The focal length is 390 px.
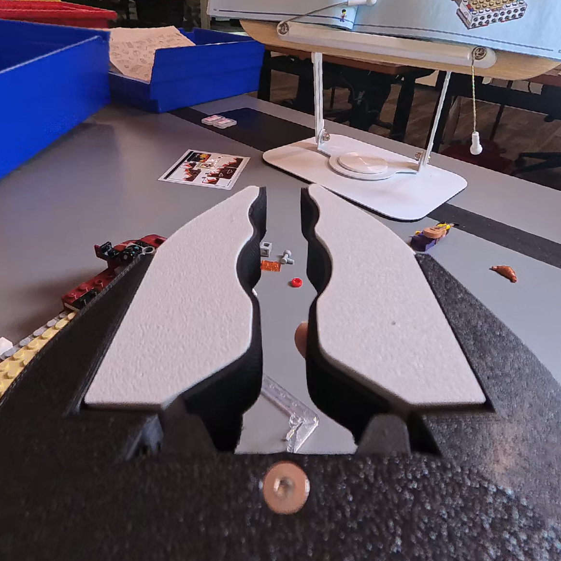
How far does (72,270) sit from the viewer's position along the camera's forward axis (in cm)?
30.0

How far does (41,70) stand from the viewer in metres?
0.394

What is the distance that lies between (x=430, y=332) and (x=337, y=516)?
0.126 ft

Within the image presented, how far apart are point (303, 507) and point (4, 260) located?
33.2 centimetres

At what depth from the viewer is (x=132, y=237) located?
338 mm

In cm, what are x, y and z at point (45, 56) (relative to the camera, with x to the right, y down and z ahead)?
(-25.8, -24.8, 39.5)

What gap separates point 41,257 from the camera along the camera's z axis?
0.309 metres

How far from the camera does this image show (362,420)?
0.247 ft

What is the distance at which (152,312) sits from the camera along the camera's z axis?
82 millimetres

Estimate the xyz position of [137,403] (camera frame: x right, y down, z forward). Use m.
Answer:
(-0.023, 0.019, 0.068)

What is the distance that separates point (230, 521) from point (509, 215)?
0.451 meters

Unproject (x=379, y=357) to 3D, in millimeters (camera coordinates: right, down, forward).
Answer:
(18, 13, 73)

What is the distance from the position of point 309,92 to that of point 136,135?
1.947 meters

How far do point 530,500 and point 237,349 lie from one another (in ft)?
0.158

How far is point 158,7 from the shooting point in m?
2.966

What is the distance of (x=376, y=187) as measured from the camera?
17.17 inches

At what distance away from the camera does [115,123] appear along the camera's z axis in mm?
562

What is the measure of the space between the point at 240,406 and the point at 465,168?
1.734 feet
